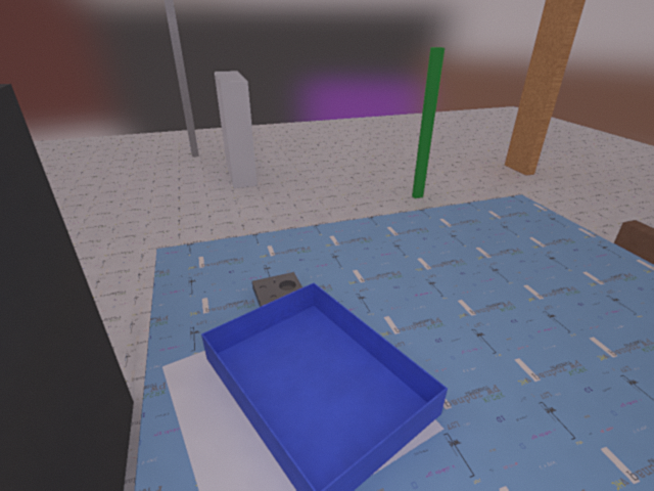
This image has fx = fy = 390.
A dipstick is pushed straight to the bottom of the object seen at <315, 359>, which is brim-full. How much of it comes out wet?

65 mm

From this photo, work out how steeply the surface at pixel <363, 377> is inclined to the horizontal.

0°

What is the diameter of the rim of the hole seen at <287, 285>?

42 mm

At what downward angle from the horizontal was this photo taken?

31°

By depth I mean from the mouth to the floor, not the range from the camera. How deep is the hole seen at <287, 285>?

17 mm

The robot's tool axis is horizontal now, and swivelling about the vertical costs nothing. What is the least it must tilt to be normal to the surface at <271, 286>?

89°

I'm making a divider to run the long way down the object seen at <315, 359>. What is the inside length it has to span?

363 mm

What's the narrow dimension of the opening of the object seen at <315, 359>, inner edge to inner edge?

263 mm

